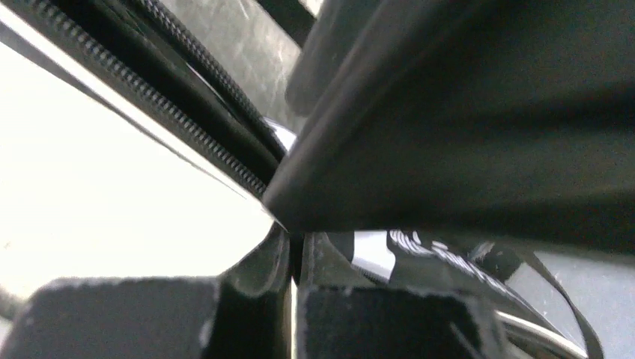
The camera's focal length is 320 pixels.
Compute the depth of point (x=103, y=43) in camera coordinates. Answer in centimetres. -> 7.6
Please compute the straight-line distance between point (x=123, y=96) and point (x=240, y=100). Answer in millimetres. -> 29
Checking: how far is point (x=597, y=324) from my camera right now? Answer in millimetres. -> 391
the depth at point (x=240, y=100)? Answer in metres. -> 0.092
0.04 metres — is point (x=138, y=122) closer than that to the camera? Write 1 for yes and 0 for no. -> 0
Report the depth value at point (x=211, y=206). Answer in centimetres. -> 30.4
